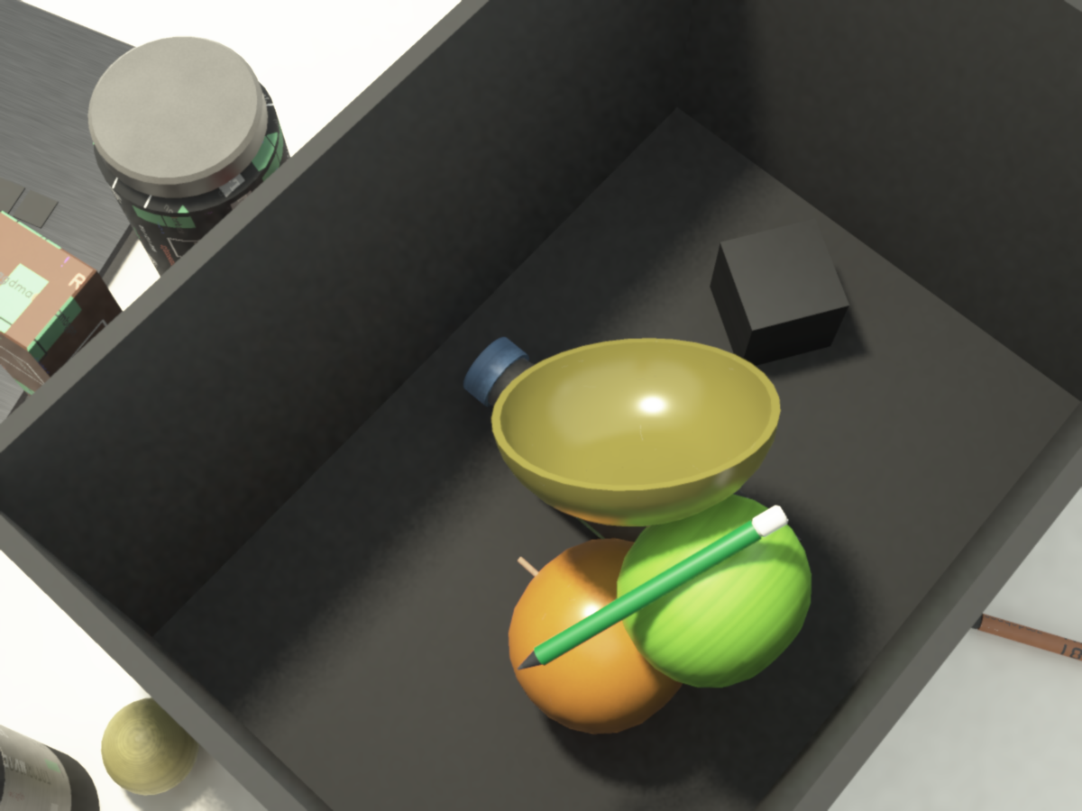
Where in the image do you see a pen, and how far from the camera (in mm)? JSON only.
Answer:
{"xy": [656, 587], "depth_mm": 488}

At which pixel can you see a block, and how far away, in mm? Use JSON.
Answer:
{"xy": [778, 293], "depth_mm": 644}

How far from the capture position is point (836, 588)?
64.2 centimetres

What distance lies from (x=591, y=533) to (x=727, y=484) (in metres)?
0.178

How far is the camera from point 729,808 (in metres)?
0.607

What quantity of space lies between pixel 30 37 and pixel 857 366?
1.485ft

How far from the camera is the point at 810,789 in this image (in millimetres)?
399

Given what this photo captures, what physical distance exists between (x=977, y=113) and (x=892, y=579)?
0.208 metres

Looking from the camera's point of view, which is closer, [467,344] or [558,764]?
[558,764]

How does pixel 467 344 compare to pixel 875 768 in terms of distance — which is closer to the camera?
pixel 875 768

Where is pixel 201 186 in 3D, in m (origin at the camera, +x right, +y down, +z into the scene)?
(-0.140, -0.091, 0.591)

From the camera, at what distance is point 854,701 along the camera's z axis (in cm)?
52.3

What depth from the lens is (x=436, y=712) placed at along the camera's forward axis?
0.622 m

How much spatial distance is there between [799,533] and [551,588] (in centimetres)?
14.5

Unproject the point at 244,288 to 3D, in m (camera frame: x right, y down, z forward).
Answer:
(-0.102, -0.040, 0.492)

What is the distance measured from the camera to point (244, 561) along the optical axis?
0.647 m

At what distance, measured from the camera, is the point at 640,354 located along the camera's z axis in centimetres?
55.6

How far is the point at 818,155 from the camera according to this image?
2.215ft

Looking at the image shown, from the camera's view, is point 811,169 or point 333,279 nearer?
point 333,279
